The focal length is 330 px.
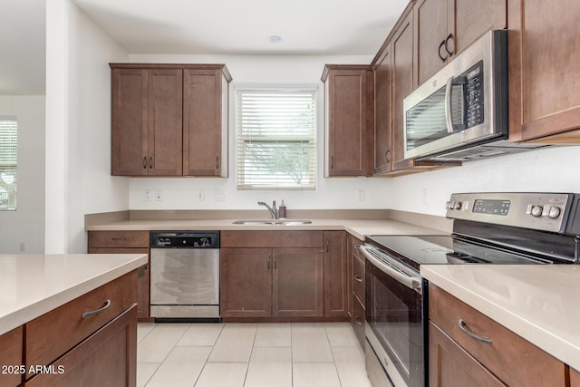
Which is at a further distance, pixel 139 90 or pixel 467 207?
pixel 139 90

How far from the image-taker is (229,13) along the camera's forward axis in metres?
2.67

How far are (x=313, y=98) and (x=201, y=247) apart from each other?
187cm

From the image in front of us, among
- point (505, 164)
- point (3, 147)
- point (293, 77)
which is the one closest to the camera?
point (505, 164)

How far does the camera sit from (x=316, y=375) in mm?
2068

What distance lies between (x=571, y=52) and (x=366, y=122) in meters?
2.13

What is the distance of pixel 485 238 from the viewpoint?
161cm

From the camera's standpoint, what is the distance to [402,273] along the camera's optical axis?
1.36 metres

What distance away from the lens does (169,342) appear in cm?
252

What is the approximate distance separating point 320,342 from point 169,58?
310 centimetres

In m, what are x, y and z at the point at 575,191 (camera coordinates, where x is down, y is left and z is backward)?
(-0.01, -1.11, -1.28)

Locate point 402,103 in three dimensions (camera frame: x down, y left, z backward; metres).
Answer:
(-0.60, -0.75, -2.20)

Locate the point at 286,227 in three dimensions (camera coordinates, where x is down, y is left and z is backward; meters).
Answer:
(0.29, 0.03, -2.82)

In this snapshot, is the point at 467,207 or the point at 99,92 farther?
the point at 99,92

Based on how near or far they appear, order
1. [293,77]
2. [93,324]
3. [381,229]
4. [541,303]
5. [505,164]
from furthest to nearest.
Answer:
[293,77] > [381,229] > [505,164] > [93,324] > [541,303]

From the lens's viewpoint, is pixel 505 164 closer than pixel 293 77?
Yes

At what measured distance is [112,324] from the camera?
3.75 feet

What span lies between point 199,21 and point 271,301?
2.45 meters

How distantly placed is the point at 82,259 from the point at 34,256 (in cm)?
21

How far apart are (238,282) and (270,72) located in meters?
2.12

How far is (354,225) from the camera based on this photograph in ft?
9.16

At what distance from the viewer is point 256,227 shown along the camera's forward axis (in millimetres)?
2805

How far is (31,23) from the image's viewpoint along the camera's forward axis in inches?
117
